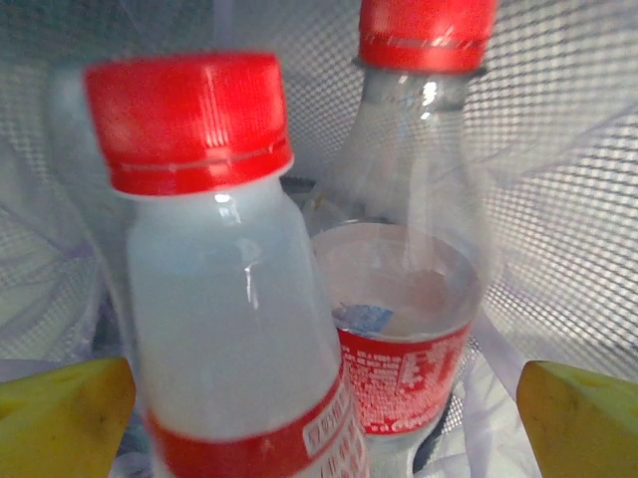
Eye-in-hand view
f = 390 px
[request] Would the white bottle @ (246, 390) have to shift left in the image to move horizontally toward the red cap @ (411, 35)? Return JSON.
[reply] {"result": "no"}
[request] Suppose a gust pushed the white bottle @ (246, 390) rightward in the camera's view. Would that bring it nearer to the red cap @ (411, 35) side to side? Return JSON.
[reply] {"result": "yes"}
